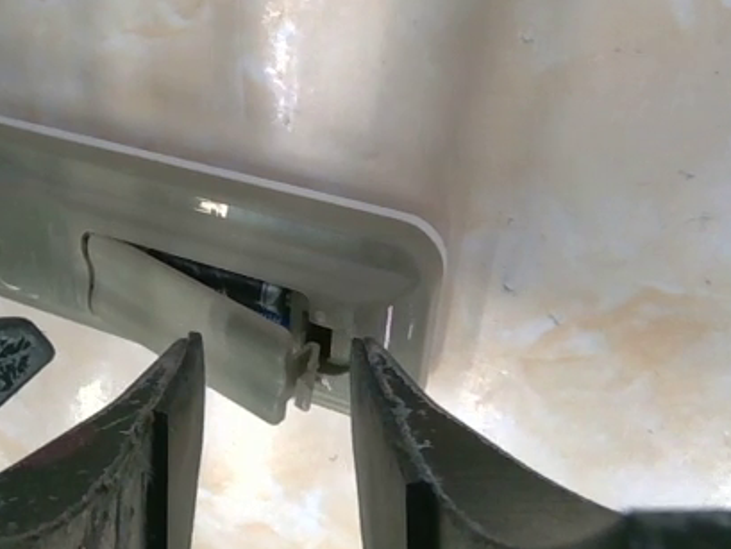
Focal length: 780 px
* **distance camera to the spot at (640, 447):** 17.0 centimetres.
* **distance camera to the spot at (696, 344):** 15.4 centimetres.
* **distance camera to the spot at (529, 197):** 15.0 centimetres.
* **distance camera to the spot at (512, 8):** 13.4 centimetres.
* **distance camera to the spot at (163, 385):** 11.1 centimetres.
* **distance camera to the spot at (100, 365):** 22.6 centimetres.
